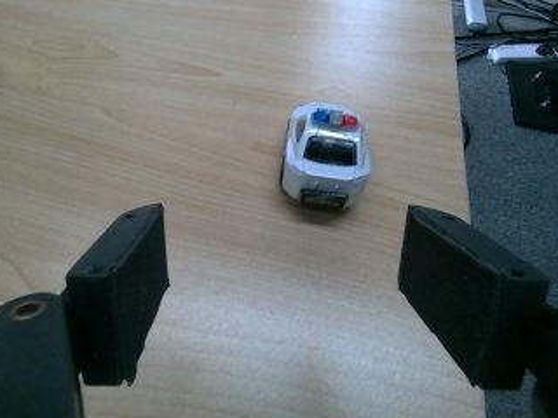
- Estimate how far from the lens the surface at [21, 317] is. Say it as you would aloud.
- sixty-two millimetres
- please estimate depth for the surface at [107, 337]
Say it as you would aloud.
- sixty-nine millimetres
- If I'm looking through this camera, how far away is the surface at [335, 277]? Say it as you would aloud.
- one hundred seventy-three millimetres
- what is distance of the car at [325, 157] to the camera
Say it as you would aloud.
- one hundred seventy-six millimetres
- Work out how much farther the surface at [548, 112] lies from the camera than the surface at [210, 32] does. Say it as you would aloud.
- nine hundred forty-three millimetres
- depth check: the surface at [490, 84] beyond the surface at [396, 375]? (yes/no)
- yes
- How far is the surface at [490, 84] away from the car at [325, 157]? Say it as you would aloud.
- one thousand three hundred sixty-six millimetres
